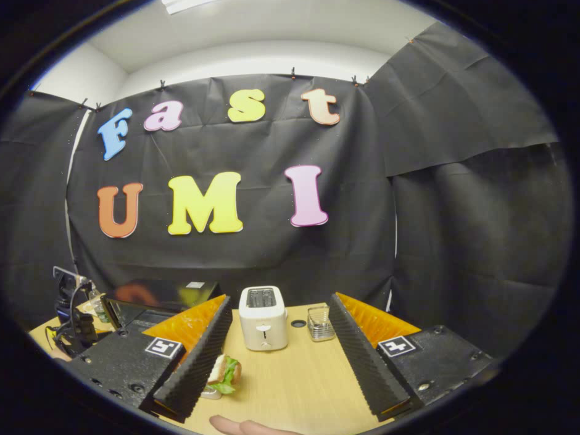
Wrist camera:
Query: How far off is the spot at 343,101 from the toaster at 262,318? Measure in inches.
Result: about 47.2 in
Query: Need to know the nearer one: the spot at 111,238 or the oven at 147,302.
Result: the oven at 147,302
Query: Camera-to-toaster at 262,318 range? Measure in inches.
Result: about 17.4 in
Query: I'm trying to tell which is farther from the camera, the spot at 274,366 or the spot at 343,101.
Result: the spot at 343,101
